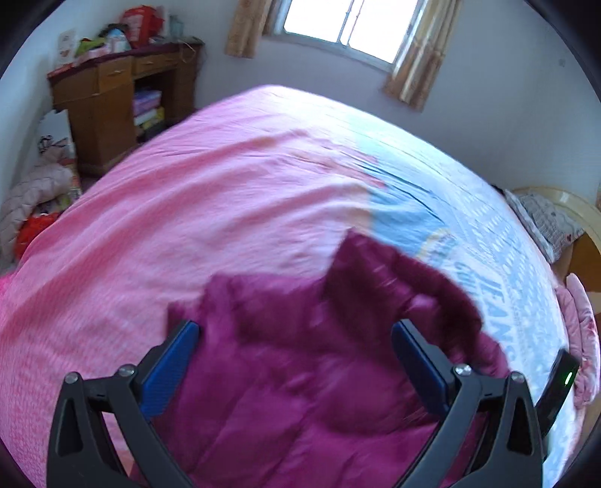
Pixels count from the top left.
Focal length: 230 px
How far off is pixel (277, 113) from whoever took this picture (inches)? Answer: approx. 20.6 in
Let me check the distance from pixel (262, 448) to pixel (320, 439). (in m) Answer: approx. 0.040 m
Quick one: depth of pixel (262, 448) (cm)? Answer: approx. 10.7 cm
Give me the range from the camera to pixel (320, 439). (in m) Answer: approx. 0.119 m
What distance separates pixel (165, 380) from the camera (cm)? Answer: approx. 6.8 cm
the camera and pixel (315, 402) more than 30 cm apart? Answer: no
